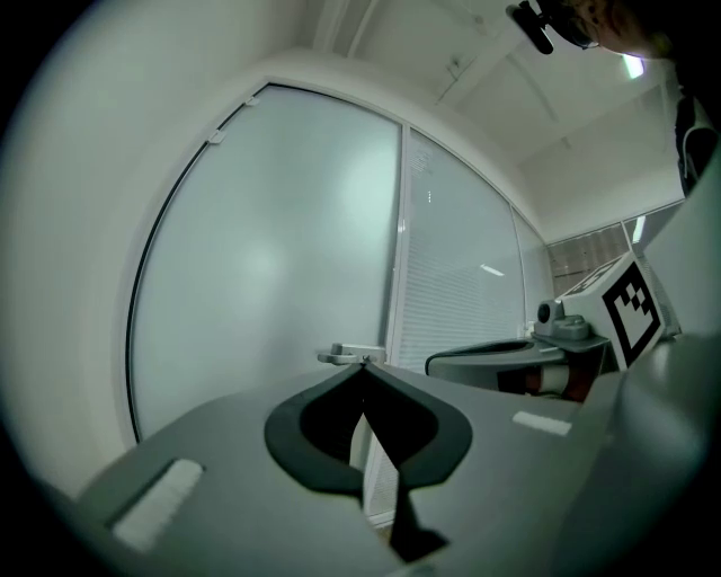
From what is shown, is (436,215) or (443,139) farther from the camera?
(443,139)

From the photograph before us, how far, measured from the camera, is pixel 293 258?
1.606 ft

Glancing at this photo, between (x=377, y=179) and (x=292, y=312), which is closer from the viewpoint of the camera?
(x=292, y=312)

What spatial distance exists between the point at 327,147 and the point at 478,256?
0.893 m

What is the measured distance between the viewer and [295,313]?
471 mm

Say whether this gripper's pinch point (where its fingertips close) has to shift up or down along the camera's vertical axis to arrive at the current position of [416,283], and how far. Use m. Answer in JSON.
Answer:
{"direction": "up", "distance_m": 0.065}

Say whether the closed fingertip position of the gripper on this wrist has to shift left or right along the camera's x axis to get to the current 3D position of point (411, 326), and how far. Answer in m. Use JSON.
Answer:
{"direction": "right", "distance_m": 0.172}

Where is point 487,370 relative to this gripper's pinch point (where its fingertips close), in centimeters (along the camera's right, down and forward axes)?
(7.9, 0.5, -1.5)

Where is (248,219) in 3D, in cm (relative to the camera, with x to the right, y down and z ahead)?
(-35.2, -21.1, 45.5)

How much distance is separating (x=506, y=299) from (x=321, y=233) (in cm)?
110.4

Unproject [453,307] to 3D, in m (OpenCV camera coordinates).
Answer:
(0.393, 0.088, 0.669)

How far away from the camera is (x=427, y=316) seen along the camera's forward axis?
613 mm

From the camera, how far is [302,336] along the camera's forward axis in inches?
18.46

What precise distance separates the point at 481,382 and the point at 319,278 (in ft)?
1.551

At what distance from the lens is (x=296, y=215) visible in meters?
0.508

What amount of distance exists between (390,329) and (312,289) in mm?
280

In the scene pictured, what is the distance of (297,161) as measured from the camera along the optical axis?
533mm

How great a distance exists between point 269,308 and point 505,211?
1.667 meters

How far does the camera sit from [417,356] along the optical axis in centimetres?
57.6

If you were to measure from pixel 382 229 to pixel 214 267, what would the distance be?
567 millimetres

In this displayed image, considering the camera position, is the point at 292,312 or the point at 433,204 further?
the point at 433,204

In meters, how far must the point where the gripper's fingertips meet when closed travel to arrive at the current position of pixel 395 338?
0.464

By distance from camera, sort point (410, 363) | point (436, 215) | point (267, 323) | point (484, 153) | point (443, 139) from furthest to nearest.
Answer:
1. point (484, 153)
2. point (443, 139)
3. point (436, 215)
4. point (410, 363)
5. point (267, 323)

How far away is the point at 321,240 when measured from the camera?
20.71 inches

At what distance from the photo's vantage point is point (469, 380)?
104mm

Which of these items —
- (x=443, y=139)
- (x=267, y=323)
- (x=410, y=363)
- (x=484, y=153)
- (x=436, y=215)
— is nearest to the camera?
(x=267, y=323)

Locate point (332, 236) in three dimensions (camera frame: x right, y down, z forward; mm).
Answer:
(-92, -166, 541)
